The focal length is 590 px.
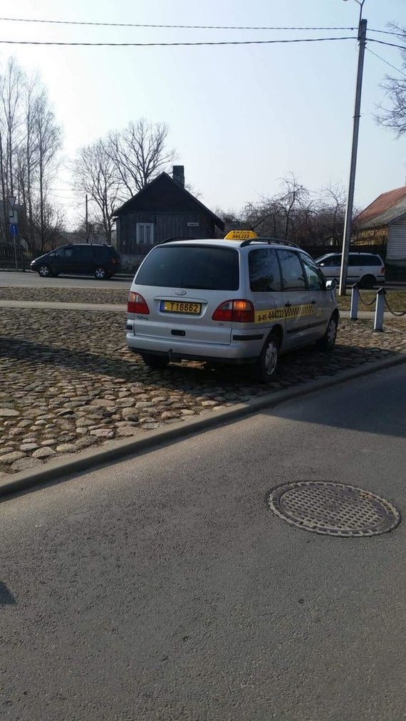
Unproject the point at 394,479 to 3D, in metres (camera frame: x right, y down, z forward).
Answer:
(1.50, 0.93, 4.62)

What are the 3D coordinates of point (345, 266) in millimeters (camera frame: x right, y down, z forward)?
(5133, -3383, 21359)

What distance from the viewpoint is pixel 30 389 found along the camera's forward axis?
675 cm

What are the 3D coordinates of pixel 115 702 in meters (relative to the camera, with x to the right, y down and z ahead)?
(-0.34, 1.32, 2.29)

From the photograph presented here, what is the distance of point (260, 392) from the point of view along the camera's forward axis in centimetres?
720

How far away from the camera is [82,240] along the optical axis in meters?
78.7

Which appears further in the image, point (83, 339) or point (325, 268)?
point (325, 268)

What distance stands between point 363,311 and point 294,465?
1313 cm

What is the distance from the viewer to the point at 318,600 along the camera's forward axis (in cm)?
300

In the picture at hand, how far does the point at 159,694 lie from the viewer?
233 cm

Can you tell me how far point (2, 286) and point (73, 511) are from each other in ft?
66.4

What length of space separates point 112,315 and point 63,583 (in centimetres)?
1179

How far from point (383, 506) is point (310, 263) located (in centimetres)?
582

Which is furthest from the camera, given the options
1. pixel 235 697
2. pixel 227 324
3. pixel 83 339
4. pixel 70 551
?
pixel 83 339

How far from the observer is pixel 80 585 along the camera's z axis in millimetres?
3076

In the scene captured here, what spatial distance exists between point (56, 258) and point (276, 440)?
28.4 m

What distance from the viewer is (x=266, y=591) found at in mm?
3059

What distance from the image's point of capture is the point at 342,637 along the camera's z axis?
2.70 metres

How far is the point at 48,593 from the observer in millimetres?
3002

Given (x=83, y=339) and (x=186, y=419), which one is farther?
(x=83, y=339)

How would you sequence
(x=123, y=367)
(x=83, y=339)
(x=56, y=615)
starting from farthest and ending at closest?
1. (x=83, y=339)
2. (x=123, y=367)
3. (x=56, y=615)

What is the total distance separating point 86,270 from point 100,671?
102 ft

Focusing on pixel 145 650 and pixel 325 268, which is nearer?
pixel 145 650
